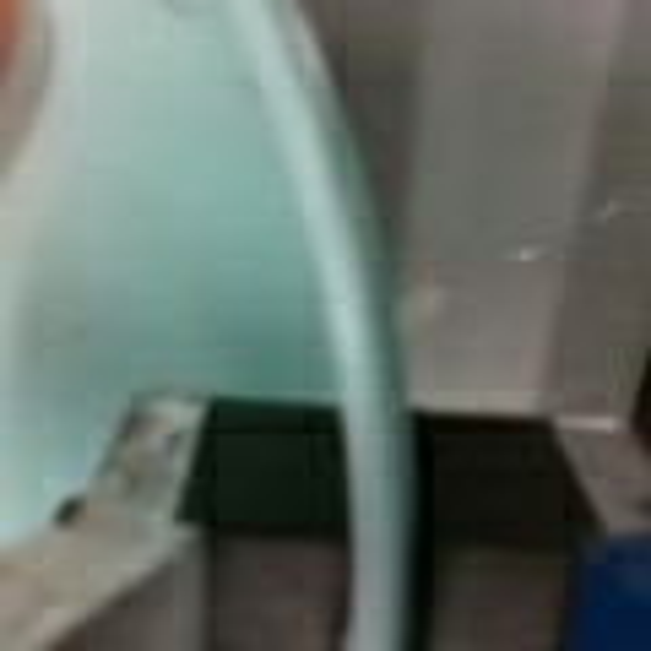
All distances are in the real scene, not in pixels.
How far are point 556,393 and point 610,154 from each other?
6.6 centimetres

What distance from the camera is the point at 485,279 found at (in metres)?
0.222

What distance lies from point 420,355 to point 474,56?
3.21 inches

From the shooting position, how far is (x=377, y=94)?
0.209 metres

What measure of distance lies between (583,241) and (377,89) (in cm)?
6.5

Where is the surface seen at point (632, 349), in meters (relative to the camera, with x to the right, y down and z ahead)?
(0.073, 0.000, 0.217)

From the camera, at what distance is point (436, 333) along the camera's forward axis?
232 millimetres

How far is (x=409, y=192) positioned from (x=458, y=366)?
0.052 meters

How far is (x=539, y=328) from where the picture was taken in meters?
0.223

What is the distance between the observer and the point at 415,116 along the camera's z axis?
0.686 feet

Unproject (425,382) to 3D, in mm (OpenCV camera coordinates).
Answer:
(22, 9, 239)

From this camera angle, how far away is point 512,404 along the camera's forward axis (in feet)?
0.769

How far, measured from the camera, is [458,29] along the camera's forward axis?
0.198 m

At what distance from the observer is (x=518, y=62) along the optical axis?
19.8 cm

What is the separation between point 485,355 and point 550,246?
0.036 meters

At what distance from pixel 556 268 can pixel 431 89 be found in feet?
0.183

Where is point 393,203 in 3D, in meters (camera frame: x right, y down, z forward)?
(0.011, -0.040, 0.220)

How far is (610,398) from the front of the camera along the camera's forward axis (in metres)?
0.224
